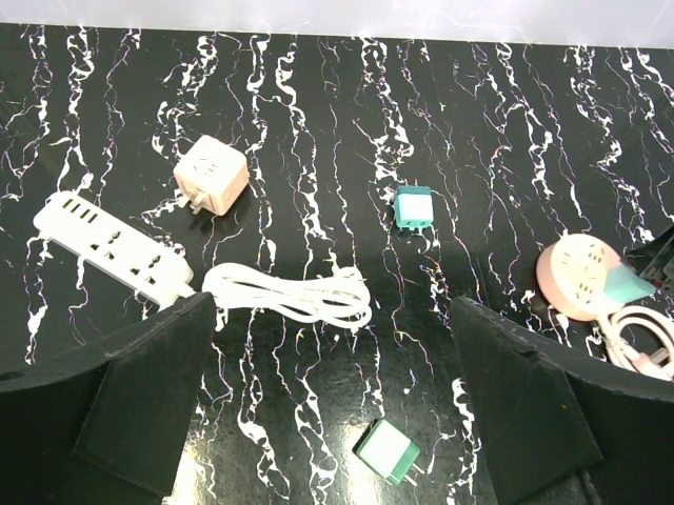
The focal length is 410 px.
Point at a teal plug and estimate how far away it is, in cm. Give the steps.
Location: (413, 204)
Opposite edges: (413, 186), (413, 228)
Size in the image = 228 - 186 = 42 px
Actual size ≈ 5.0 cm
Distance from the camera = focal length × actual size / size in the image = 410 × 5.0 / 42 = 48.8 cm
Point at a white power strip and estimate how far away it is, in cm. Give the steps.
Location: (92, 234)
Opposite edges: (104, 271), (131, 227)
Size in the image = √((131 - 104)² + (271 - 227)²) = 52 px
Actual size ≈ 5.0 cm
Distance from the camera = focal length × actual size / size in the image = 410 × 5.0 / 52 = 39.4 cm
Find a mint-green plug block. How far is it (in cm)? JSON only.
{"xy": [623, 286], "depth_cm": 44.0}
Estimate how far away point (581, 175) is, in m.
0.567
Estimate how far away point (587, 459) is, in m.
0.071
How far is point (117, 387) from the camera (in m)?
0.085
